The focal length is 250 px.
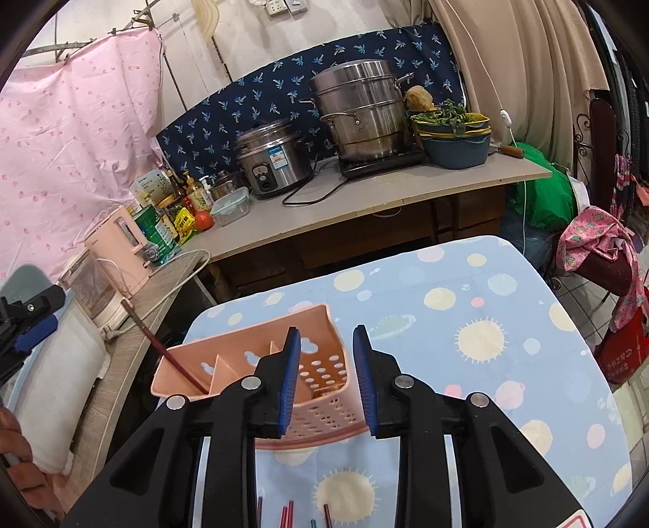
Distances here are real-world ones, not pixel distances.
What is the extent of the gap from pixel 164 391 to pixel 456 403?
25.3 cm

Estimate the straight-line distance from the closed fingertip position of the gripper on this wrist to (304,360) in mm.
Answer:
121

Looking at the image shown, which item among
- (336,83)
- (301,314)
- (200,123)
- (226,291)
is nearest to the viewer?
(301,314)

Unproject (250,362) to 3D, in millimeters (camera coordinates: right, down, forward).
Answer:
(-77, 91, 237)

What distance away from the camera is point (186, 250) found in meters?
0.792

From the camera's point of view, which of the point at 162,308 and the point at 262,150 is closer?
the point at 162,308

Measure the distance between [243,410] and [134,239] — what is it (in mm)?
818

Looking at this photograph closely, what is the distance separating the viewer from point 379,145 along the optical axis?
68.9cm

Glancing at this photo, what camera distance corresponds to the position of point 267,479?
0.212 meters

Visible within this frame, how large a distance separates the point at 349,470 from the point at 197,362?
0.651 feet

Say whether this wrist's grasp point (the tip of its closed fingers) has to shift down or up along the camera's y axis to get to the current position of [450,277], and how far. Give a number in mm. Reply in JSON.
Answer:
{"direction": "up", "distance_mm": 30}

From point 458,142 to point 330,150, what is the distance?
2.189 ft

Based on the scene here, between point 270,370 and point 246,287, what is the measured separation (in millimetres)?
841

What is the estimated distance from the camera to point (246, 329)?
8.29 inches

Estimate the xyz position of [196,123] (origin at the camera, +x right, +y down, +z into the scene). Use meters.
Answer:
(-0.617, -0.707, 0.921)

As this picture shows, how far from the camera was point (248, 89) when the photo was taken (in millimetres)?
838

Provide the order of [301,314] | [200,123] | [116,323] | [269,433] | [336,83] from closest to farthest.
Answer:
[269,433] < [301,314] < [116,323] < [336,83] < [200,123]

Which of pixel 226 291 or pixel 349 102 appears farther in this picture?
pixel 226 291

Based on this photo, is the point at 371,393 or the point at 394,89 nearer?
the point at 371,393

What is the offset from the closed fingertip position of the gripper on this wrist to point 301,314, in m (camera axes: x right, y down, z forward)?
(-0.021, -0.003, 0.073)

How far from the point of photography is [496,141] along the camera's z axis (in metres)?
0.759

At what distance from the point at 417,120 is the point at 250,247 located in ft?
1.972

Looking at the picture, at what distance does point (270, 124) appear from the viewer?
29.67 inches

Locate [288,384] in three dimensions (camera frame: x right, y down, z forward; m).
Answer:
(-0.013, 0.039, 0.082)

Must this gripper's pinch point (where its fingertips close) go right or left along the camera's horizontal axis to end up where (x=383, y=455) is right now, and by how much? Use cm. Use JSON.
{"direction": "right", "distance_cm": 5.7}

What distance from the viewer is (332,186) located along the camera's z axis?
0.767m

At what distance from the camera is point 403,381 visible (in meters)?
0.075
